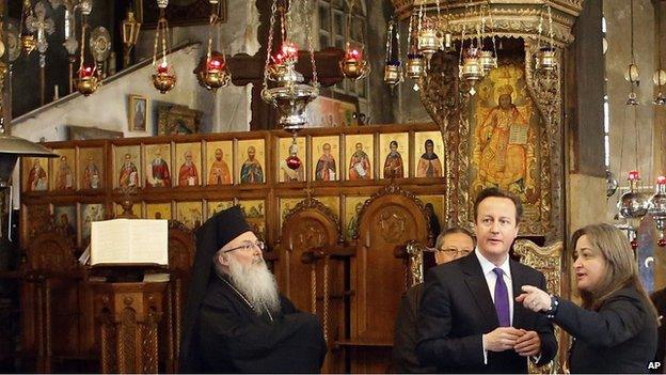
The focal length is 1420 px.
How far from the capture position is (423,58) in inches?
409

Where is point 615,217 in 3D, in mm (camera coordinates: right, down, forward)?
(3916, 415, 19734)

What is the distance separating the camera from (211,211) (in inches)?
547

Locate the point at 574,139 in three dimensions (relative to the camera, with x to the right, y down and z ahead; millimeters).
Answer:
(1849, -367, 10883)

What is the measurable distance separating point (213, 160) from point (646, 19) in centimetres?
1100

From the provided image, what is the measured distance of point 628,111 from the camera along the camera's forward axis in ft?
75.1

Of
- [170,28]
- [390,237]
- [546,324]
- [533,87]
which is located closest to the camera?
[546,324]

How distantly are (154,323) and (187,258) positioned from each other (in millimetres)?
2569

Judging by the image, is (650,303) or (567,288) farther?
(567,288)

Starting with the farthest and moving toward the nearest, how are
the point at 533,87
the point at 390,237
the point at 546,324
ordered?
the point at 390,237 → the point at 533,87 → the point at 546,324

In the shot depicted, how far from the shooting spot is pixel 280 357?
669cm

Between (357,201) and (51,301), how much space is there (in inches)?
139

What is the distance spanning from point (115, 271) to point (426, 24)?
3.36 metres

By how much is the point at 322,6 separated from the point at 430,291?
678 inches

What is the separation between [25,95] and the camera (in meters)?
18.9

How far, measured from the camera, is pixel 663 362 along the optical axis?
871cm

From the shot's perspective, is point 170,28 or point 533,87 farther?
point 170,28

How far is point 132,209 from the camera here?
46.6 ft

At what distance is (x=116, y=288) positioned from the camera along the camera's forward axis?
11.1 metres

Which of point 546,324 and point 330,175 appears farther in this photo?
point 330,175

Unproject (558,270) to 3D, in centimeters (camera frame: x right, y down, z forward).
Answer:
(167, 62, 1052)

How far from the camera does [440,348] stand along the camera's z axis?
17.5 ft

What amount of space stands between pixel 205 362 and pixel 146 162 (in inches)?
304
